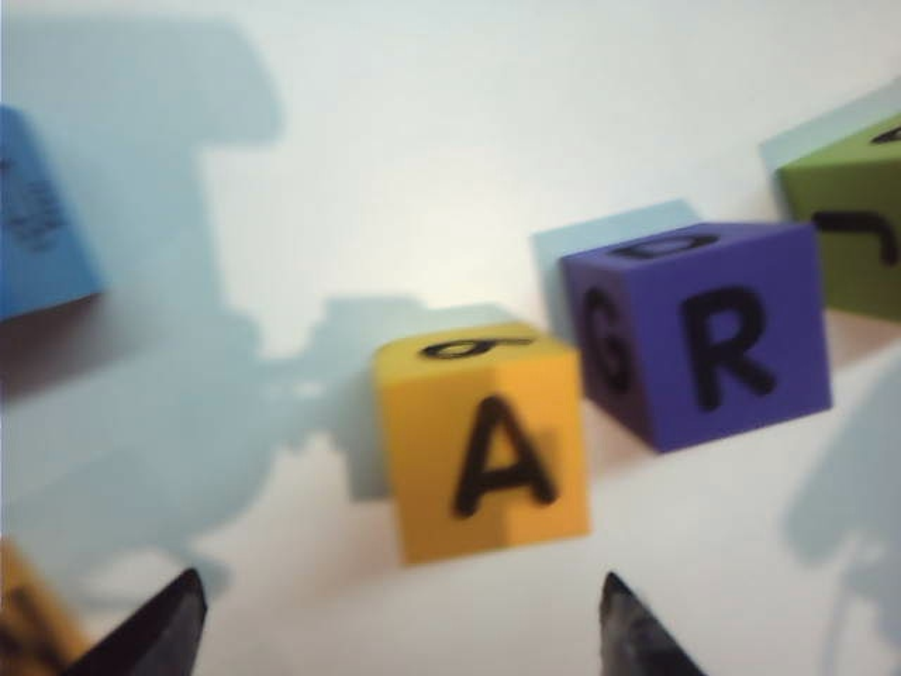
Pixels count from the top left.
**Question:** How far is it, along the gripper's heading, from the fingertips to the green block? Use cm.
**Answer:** Roughly 11.6 centimeters.

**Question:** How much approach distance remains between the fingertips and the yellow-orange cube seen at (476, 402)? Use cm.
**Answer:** Something like 6.1 centimeters.

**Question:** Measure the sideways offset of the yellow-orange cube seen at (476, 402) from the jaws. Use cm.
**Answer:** For the yellow-orange cube seen at (476, 402): 1.2 centimeters right.

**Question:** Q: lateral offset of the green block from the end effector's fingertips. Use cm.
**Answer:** Around 11.5 centimeters right.

